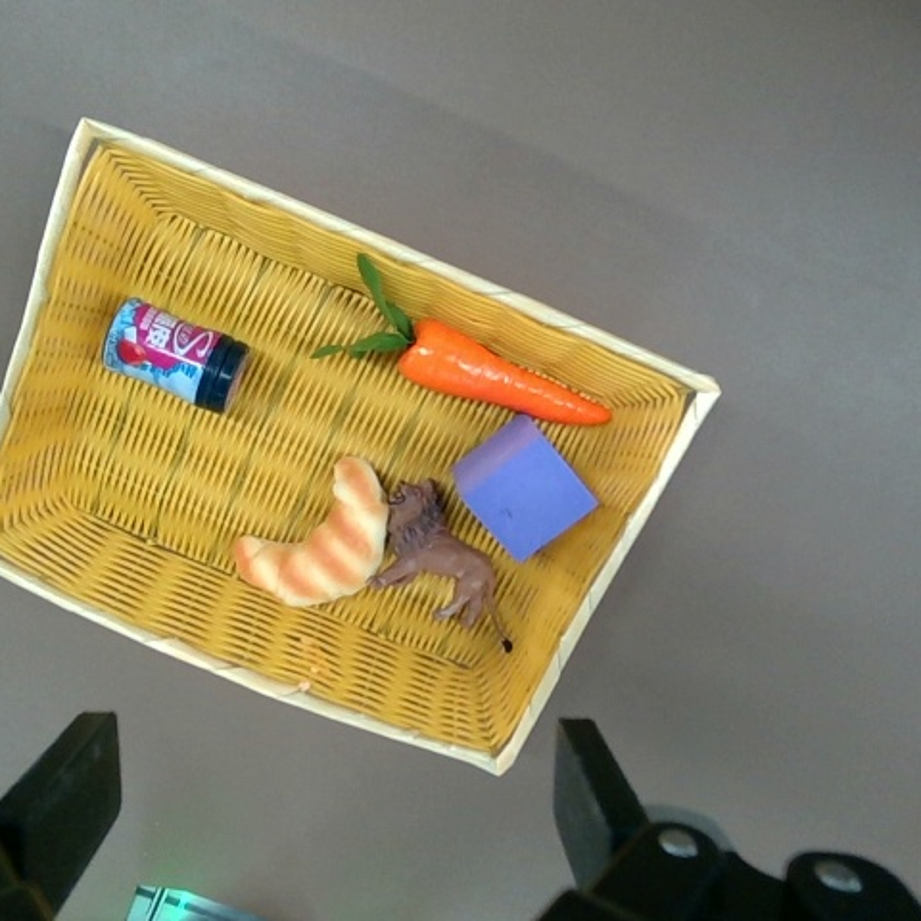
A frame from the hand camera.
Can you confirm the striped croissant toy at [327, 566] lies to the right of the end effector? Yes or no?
no
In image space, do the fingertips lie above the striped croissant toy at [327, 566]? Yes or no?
no
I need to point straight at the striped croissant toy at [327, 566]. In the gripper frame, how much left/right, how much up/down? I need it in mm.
30 to the left, 45 down
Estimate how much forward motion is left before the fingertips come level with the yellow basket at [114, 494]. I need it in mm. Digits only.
356
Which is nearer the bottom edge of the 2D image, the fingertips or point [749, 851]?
point [749, 851]
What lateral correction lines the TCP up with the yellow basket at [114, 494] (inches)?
7.1 to the left
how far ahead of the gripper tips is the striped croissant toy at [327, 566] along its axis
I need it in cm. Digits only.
32.1
